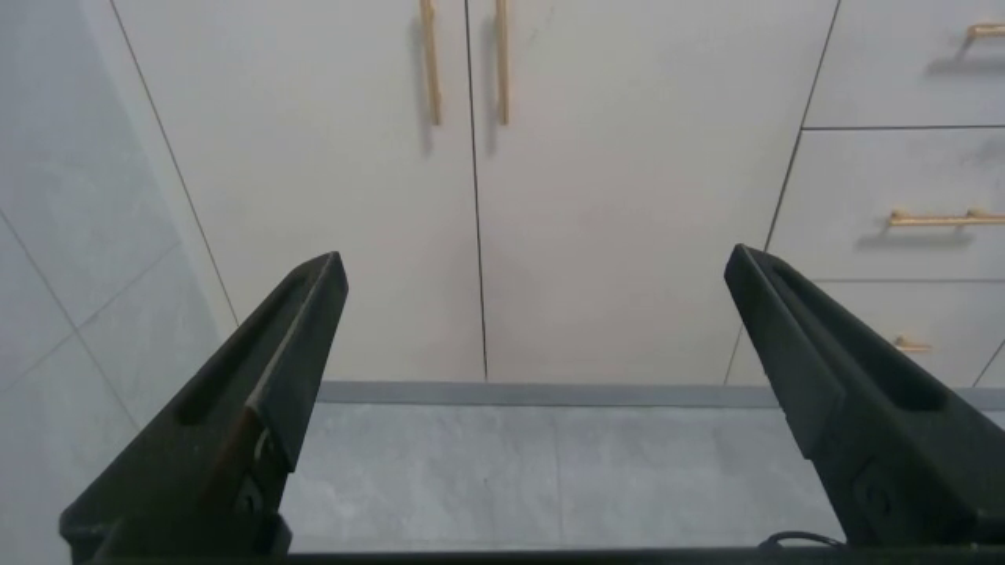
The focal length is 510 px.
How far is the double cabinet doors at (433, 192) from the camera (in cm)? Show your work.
Physical size ≈ 80.7 cm
Edge pixels: (189, 192), (779, 192)
Apparent size = 779 - 189 = 590 px
Distance = focal length * physical size / apparent size = 510 * 80.7 / 590 = 69.8 cm
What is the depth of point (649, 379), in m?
0.882
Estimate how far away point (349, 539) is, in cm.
80.0
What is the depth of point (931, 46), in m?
0.570
